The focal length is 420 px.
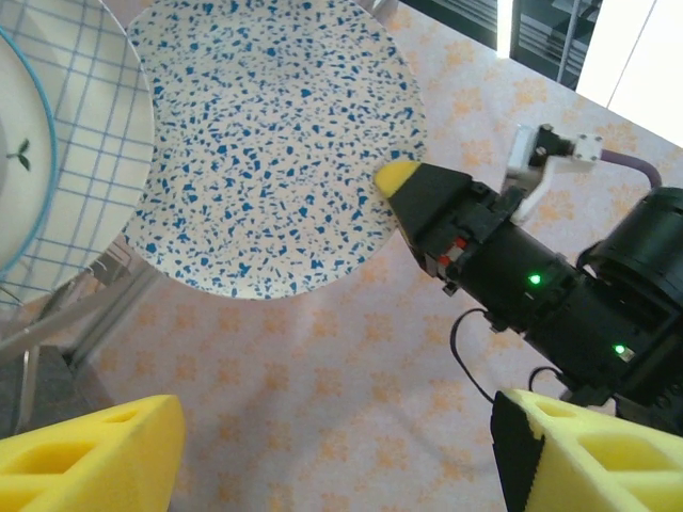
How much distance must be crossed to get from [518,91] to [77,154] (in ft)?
2.052

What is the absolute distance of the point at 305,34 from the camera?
0.325 meters

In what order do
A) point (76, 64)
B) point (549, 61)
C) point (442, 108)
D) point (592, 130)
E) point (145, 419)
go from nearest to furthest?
point (145, 419) < point (76, 64) < point (592, 130) < point (442, 108) < point (549, 61)

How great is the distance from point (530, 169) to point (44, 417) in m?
0.775

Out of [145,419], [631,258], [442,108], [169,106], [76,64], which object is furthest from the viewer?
[442,108]

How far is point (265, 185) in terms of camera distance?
31.7 centimetres

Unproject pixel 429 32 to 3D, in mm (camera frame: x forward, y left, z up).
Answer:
(736, -165, 397)

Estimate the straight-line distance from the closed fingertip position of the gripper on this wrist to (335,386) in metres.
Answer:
0.602

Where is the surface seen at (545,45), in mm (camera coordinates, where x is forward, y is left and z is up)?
(2726, -1374, 1389)

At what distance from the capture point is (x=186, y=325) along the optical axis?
2.596 feet

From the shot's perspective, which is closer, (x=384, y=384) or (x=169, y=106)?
(x=169, y=106)

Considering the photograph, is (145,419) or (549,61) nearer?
(145,419)

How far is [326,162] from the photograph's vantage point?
0.321 meters

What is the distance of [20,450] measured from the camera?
0.068 meters

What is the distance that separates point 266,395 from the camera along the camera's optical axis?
70.8 cm

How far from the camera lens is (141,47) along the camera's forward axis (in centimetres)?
31.6

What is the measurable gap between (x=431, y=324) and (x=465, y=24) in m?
3.197

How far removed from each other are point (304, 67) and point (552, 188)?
0.447 meters

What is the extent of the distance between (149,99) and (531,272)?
0.278 meters

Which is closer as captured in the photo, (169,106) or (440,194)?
(440,194)

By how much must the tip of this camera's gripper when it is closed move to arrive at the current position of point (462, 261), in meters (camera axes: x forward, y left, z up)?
(0.158, -0.074, 0.032)

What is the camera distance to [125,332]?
83.7 cm

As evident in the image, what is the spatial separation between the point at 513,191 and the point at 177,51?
0.878 feet

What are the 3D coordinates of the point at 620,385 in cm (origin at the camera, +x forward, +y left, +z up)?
(24.4, -16.7, -7.6)

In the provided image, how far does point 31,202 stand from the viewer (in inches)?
9.68

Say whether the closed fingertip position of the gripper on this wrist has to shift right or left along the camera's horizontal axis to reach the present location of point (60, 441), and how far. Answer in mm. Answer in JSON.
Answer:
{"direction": "left", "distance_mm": 49}

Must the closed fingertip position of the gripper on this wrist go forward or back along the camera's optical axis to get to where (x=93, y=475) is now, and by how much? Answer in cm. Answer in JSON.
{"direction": "back", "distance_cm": 3.2}
